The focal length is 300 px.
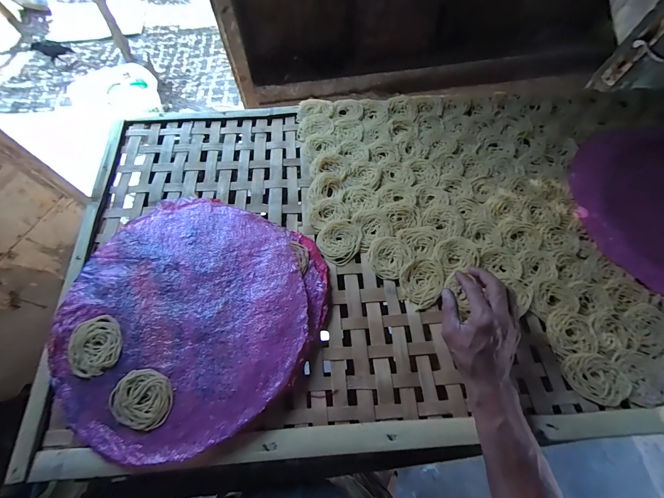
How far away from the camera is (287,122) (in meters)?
0.610

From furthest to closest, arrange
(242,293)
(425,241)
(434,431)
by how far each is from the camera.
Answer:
(425,241) → (242,293) → (434,431)

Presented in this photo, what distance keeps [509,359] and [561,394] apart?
0.348ft

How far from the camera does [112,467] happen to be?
1.133 ft

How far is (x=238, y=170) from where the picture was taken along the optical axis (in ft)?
1.843

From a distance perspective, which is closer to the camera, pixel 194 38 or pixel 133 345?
pixel 133 345

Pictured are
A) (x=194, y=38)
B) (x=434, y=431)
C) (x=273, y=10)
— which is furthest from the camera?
(x=194, y=38)

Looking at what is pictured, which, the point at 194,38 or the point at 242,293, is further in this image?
the point at 194,38

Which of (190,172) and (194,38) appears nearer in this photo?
(190,172)

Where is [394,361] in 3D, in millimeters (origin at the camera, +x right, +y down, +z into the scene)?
(86, 155, 412)

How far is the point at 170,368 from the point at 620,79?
1.180 m

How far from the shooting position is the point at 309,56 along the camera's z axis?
869 millimetres

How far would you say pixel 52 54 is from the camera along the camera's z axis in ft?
6.191

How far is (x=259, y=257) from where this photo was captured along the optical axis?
46.4 centimetres

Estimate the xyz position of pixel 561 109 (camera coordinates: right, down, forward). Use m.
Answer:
(0.473, -0.288, 0.616)

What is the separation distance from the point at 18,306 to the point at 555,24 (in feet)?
6.173

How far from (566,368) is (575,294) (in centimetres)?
11.0

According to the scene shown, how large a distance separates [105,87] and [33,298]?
131.1 centimetres

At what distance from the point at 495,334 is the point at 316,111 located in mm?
509

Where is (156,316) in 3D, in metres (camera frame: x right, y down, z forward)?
(-0.242, 0.093, 0.412)

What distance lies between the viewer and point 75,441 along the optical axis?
0.360 m

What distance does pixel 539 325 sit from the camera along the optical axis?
43.1cm

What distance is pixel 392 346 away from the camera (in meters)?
0.426
